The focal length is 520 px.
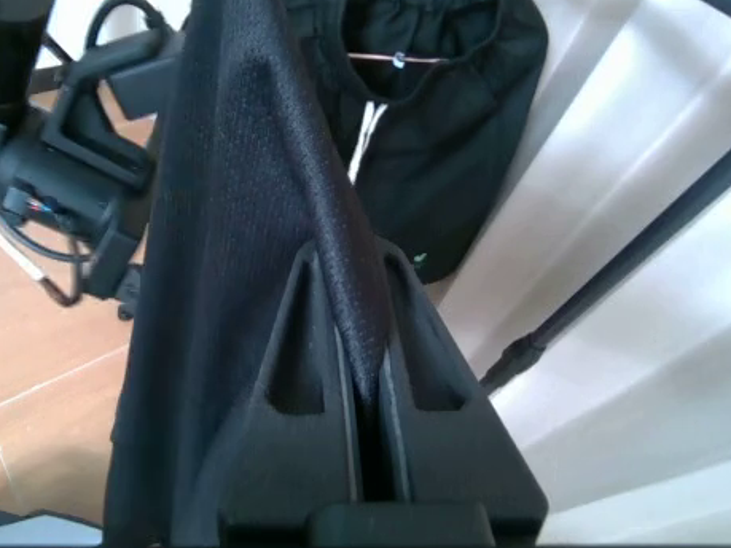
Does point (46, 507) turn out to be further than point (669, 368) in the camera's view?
Yes

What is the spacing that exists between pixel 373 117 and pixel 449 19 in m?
0.139

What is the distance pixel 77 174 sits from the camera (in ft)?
0.945

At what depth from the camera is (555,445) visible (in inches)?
38.27

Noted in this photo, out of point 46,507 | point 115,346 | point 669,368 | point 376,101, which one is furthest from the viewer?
point 115,346

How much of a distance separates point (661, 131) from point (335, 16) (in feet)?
1.322

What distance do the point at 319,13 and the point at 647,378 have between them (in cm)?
67.8

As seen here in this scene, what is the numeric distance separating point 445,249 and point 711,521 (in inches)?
20.58

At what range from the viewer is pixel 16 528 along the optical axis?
77.8 centimetres

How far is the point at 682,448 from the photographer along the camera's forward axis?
0.727 meters

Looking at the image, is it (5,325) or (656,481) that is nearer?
(656,481)

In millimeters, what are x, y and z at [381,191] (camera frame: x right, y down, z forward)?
(22, -122, 770)

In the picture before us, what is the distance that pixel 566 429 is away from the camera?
0.948 metres

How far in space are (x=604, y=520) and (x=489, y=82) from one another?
0.731m

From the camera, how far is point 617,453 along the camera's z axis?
0.835 metres

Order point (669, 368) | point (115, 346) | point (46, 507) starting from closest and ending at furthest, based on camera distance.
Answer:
point (669, 368), point (46, 507), point (115, 346)

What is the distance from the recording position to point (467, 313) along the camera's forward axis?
3.190ft

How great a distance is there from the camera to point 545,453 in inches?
39.34

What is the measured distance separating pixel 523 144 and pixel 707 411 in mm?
421

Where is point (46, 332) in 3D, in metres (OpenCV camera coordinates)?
(-0.770, 0.141, 1.156)

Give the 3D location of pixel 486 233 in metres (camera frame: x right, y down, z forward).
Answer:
(0.185, -0.063, 0.822)

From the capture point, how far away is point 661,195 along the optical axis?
0.647m

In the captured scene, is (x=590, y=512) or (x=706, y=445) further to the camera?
(x=590, y=512)
